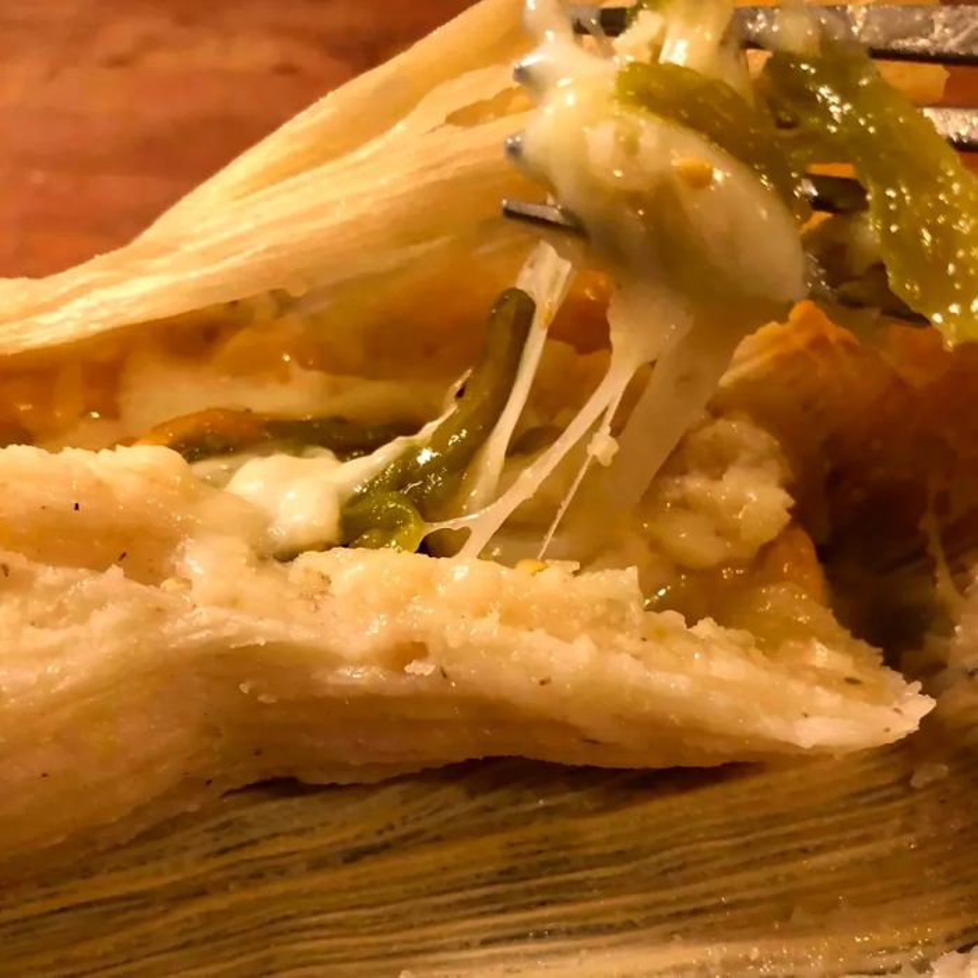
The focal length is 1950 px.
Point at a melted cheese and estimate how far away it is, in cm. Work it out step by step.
Pixel: (310, 491)
Opposite edges: (257, 507), (444, 415)
Span in pixels = sqrt((444 - 257)^2 + (507 - 415)^2) = 208 px
Actual span ≈ 2.2 cm
Depth = focal length * actual span / span in pixels = 1950 * 2.2 / 208 = 20.6 cm
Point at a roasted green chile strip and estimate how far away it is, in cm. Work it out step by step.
Pixel: (268, 433)
Opposite edges: (143, 436), (405, 433)
Span in pixels = sqrt((405 - 143)^2 + (436 - 433)^2) = 262 px
Actual span ≈ 2.8 cm
Depth = focal length * actual span / span in pixels = 1950 * 2.8 / 262 = 20.8 cm
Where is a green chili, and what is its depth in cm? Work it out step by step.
Pixel: (446, 446)
Opposite edges: (373, 546), (533, 301)
Span in pixels = sqrt((533 - 373)^2 + (546 - 301)^2) = 293 px
Actual span ≈ 3.0 cm
Depth = focal length * actual span / span in pixels = 1950 * 3.0 / 293 = 20.0 cm
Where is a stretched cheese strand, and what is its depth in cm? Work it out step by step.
Pixel: (548, 301)
Opposite edges: (475, 510), (556, 253)
Span in pixels = sqrt((556 - 475)^2 + (510 - 253)^2) = 269 px
Actual span ≈ 2.9 cm
Depth = focal length * actual span / span in pixels = 1950 * 2.9 / 269 = 21.0 cm
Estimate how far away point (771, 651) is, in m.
0.20
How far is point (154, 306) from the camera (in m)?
0.21
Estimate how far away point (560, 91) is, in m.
0.19
